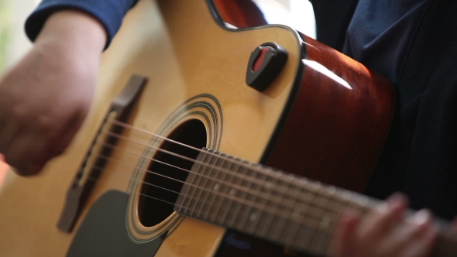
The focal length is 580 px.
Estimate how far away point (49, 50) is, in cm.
49.3
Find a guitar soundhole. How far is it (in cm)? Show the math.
Location: (170, 173)
Edge pixels: (143, 224), (196, 120)
Apparent span = sqrt((196 - 143)**2 + (224 - 120)**2) = 117 px
Physical span ~ 10.6 cm
Depth = focal length * physical span / apparent span = 580 * 10.6 / 117 = 52.5 cm
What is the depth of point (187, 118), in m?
0.51
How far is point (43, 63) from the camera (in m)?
0.49
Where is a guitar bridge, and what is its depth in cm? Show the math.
Location: (96, 149)
Edge pixels: (60, 230), (138, 75)
Apparent span = sqrt((138 - 60)**2 + (230 - 75)**2) = 174 px
Physical span ~ 17.0 cm
Depth = focal length * physical span / apparent span = 580 * 17.0 / 174 = 56.7 cm
